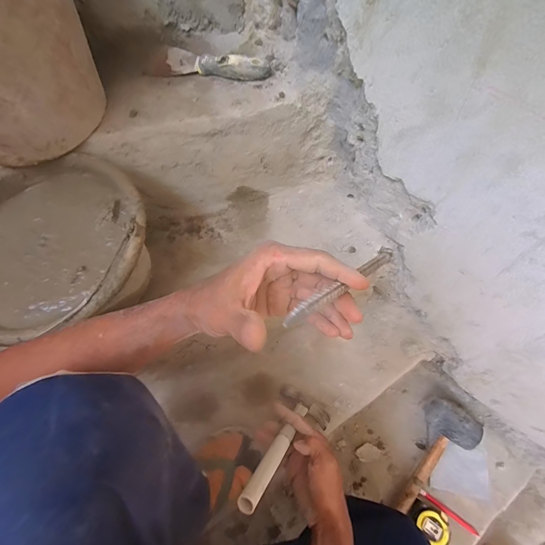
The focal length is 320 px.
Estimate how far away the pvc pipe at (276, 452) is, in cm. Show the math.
Edges: (302, 404), (241, 513)
Physical span across the line of sight ~ 17.8 cm
Span in the image = sqrt((302 - 241)**2 + (513 - 404)**2) = 125 px
Distance = focal length * physical span / span in the image = 320 * 17.8 / 125 = 45.6 cm
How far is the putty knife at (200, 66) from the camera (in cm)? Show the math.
Edges: (148, 61), (271, 67)
Physical span across the line of sight ~ 18.2 cm
Span in the image = sqrt((271 - 148)**2 + (67 - 61)**2) = 123 px
Distance = focal length * physical span / span in the image = 320 * 18.2 / 123 = 47.3 cm
